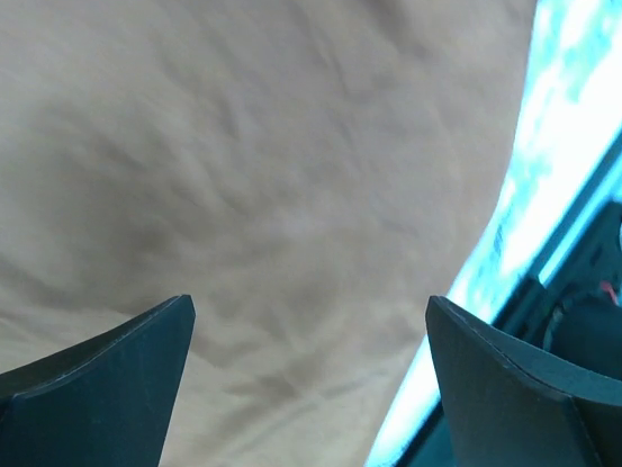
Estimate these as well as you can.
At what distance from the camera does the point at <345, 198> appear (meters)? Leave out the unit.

0.212

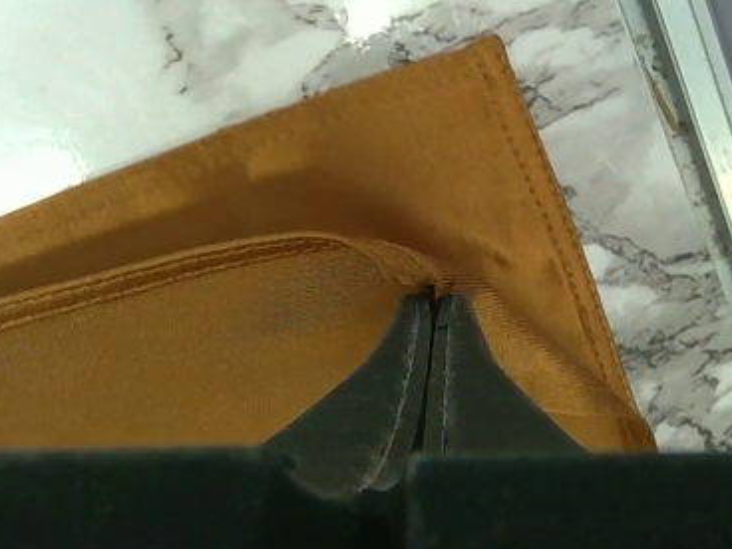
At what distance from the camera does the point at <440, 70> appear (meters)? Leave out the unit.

0.179

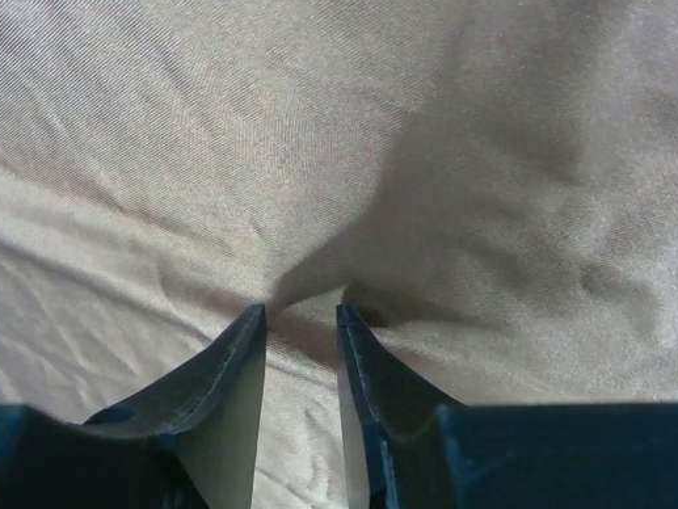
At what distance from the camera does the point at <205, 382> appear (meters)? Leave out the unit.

0.089

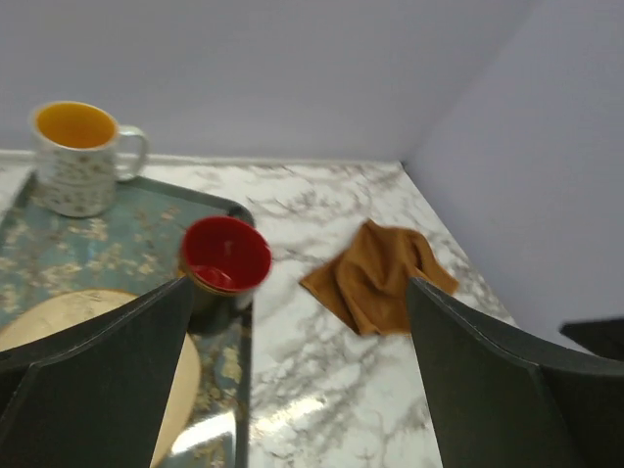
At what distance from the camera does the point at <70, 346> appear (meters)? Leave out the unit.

0.082

